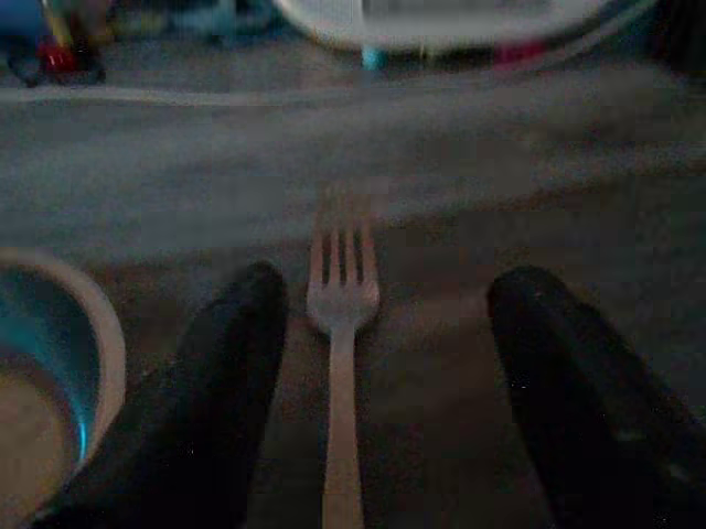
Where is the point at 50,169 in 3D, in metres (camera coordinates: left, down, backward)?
(0.141, -0.041, -0.209)

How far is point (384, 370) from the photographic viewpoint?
122mm

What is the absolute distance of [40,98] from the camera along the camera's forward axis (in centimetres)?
27.7

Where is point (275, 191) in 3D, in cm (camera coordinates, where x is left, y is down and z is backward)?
(3.3, -2.8, -18.8)

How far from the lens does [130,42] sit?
1.220 ft

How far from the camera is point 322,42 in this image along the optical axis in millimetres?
339

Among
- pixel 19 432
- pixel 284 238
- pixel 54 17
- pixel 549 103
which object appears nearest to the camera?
pixel 19 432

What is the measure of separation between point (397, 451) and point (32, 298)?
0.098 meters

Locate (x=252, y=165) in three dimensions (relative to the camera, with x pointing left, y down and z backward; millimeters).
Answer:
(46, -41, -204)

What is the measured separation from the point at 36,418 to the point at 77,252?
0.067 metres

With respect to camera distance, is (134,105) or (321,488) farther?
(134,105)

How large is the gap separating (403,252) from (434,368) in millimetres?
48

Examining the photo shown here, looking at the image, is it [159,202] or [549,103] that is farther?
[549,103]

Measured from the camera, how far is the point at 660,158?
0.203 meters

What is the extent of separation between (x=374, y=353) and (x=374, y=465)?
3.3 cm

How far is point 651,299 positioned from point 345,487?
111mm

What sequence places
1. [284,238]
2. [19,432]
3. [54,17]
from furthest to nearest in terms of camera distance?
[54,17] > [284,238] > [19,432]

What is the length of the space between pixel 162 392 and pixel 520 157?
0.189 meters

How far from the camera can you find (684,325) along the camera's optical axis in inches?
5.16

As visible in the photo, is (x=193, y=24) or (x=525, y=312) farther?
(x=193, y=24)

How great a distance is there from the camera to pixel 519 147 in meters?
0.213

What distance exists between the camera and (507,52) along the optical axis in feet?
0.944

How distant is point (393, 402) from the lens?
4.51 inches
